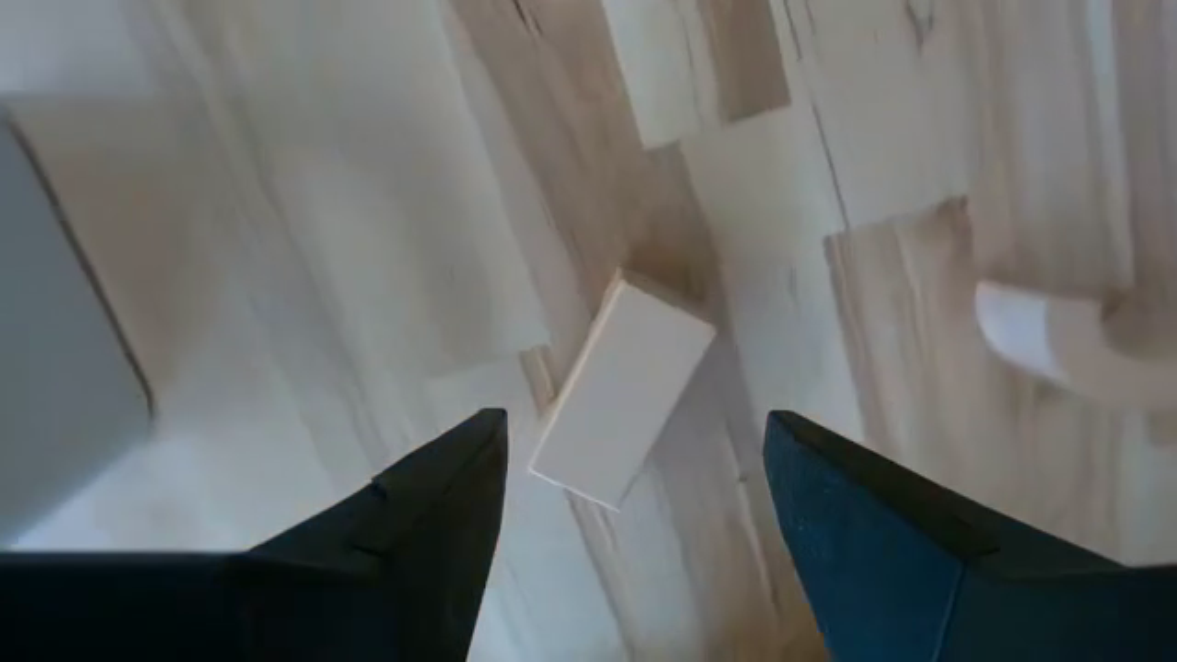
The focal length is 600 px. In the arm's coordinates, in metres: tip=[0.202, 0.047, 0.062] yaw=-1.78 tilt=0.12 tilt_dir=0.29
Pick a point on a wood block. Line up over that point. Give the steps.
Wood block: at (648, 342)
Spot straight below the gripper: (642, 359)
Error right in the picture ~ 0.001 m
Error up in the picture ~ 0.004 m
Picture right, in the arm's axes = (cos(yaw), sin(yaw)) = (cos(-1.78), sin(-1.78)) = (-0.208, -0.978)
Picture up, in the arm's axes = (-sin(yaw), cos(yaw)) = (0.978, -0.208)
Move = error right * picture right + error up * picture up = 0.001 * (-0.208, -0.978) + 0.004 * (0.978, -0.208) = (0.004, -0.002) m
New position = tip + move = (0.202, 0.047) + (0.004, -0.002) = (0.206, 0.045) m
Distance to move = sqrt(0.004**2 + (-0.002)**2) = 0.004 m
Lined up before the move (within 0.02 m)? 0.004 < 0.02, so yes
